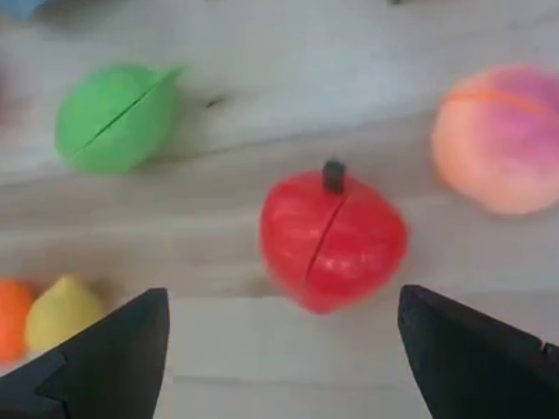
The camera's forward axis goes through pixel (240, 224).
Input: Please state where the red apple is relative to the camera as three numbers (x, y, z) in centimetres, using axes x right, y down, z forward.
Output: (3.3, 0.6, 16.9)
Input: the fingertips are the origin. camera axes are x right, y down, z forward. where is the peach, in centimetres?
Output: (8.0, -4.8, 4.2)
